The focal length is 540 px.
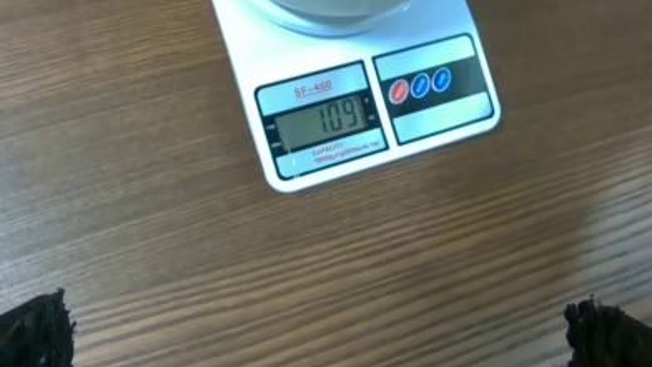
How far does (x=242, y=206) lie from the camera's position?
12.42 inches

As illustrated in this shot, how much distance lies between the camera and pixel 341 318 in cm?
31.8

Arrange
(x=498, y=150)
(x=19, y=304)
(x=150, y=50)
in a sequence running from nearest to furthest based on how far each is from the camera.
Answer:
(x=19, y=304), (x=150, y=50), (x=498, y=150)

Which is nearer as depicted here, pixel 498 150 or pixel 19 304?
pixel 19 304

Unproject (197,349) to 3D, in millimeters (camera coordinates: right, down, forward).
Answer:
(-70, 90, 303)

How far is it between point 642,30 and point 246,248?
319 mm

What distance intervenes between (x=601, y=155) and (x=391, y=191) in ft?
0.492

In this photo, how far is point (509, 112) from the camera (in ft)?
1.153

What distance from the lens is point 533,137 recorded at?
35.2 centimetres

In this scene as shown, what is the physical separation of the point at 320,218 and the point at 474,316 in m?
0.111

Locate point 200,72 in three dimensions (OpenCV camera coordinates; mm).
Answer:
(-75, -67, 321)

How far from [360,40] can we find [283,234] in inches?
4.83

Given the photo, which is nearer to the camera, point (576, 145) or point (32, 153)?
point (32, 153)

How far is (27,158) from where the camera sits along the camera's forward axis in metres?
0.299

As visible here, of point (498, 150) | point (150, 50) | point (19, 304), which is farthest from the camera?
point (498, 150)

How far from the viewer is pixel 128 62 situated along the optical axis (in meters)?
0.314

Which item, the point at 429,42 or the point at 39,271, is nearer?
the point at 39,271

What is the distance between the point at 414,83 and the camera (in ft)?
1.052

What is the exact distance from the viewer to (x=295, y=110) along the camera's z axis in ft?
1.005

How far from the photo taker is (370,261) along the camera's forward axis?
324 millimetres

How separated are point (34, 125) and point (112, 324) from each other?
0.119 metres

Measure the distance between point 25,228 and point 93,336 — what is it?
0.226ft

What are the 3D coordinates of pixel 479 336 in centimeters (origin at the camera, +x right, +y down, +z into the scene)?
(9.3, 9.1, 33.0)
